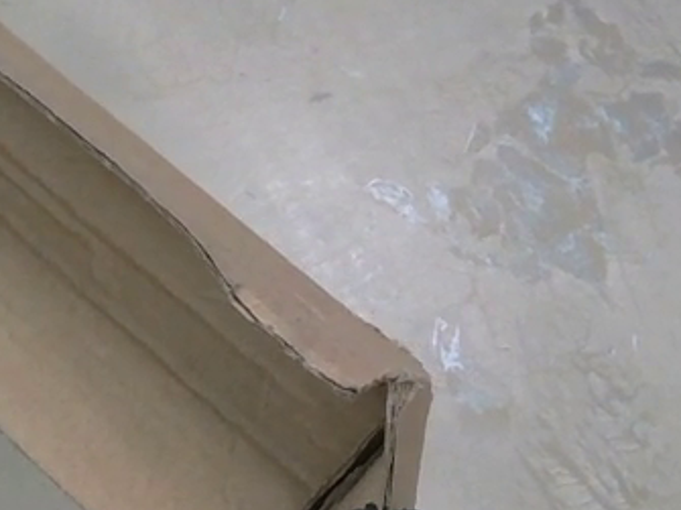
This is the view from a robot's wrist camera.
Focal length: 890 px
Between pixel column 70, row 285 and pixel column 635, row 328, the more distant from the lens is pixel column 635, row 328.
The camera's distance to pixel column 257, row 425 comes out to 6.1 inches.
Given pixel column 503, row 411 and pixel column 17, row 350, the farther one from the lens is pixel column 503, row 411.
The vector from pixel column 635, row 328 to pixel column 70, row 285 has a length of 11.1 inches.
